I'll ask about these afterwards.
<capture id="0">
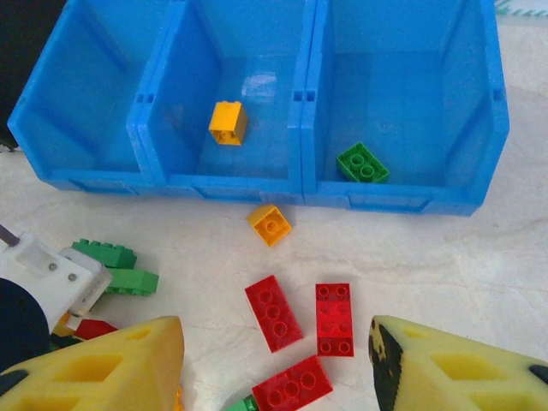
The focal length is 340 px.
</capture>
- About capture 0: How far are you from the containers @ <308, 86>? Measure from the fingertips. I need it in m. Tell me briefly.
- Roughly 0.241 meters.
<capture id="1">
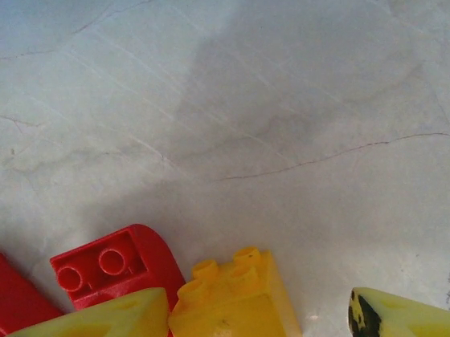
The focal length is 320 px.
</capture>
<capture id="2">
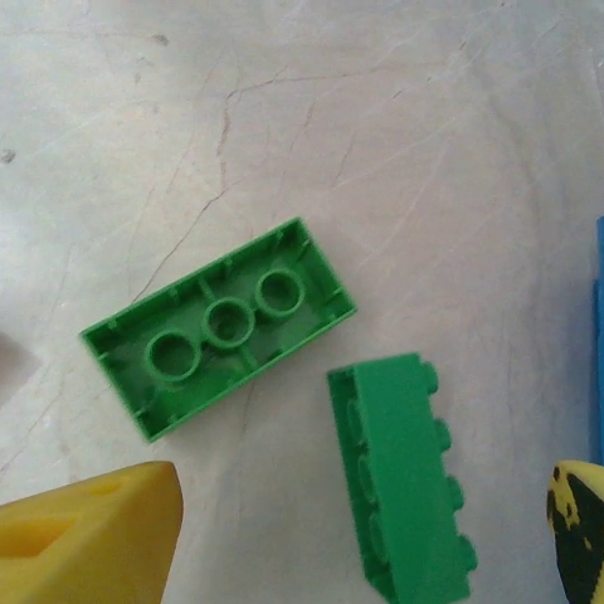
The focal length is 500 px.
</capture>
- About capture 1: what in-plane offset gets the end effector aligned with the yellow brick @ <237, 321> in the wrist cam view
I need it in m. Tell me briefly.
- Adjust 0.006 meters left and 0.001 meters down.
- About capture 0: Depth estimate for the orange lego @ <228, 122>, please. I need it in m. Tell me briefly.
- It's 0.387 meters away.
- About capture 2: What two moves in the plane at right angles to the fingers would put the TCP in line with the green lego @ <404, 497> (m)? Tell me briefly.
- 0.010 meters right and 0.026 meters down.
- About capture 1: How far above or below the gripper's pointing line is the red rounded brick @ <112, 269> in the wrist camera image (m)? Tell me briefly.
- 0.004 meters up in the tool frame.
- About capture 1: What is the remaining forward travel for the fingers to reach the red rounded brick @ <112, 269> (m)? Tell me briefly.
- 0.011 meters forward.
